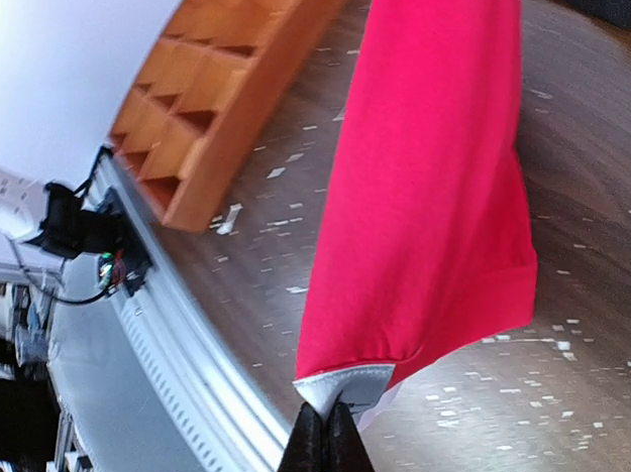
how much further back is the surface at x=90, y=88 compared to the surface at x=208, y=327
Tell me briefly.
by 160mm
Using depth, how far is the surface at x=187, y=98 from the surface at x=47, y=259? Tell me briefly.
Around 534mm.
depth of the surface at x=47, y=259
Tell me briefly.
Roughly 577mm.
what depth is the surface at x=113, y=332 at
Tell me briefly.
439mm from the camera.
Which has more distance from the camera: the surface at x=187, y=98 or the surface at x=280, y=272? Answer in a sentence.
The farther one is the surface at x=187, y=98.
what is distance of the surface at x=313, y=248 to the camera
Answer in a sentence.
It's 269mm away.
